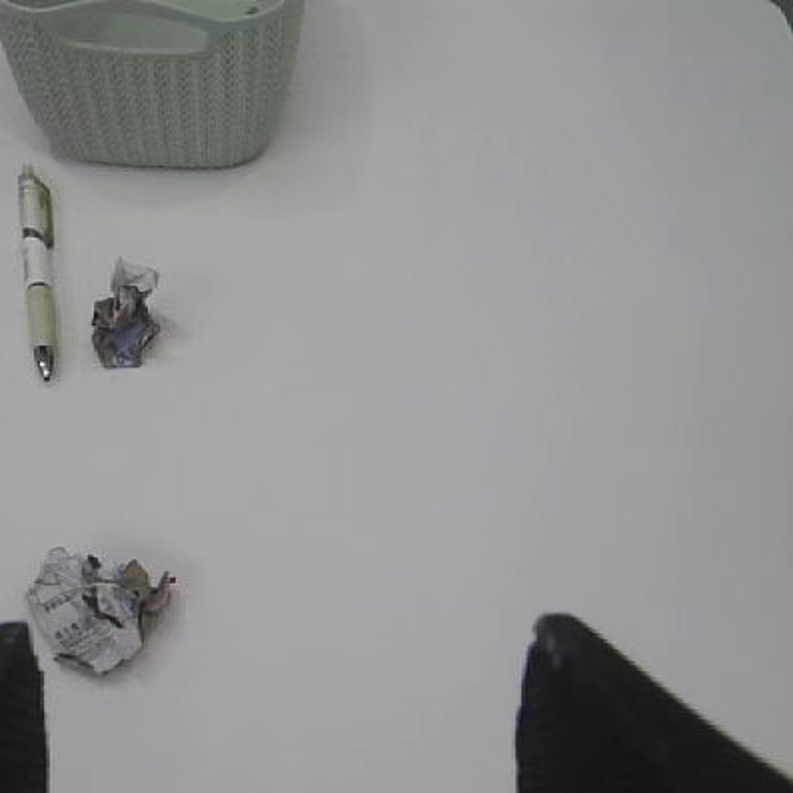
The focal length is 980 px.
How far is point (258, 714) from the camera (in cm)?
34.7
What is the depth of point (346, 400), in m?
0.433
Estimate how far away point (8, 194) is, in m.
0.512
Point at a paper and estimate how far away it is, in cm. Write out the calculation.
Pixel: (94, 610)
Edge pixels: (34, 582), (144, 630)
Span in the image = sqrt((144 - 34)^2 + (630 - 582)^2) = 120 px
Physical span: about 4.5 cm
Distance = focal length * physical span / span in the image = 980 * 4.5 / 120 = 36.8 cm
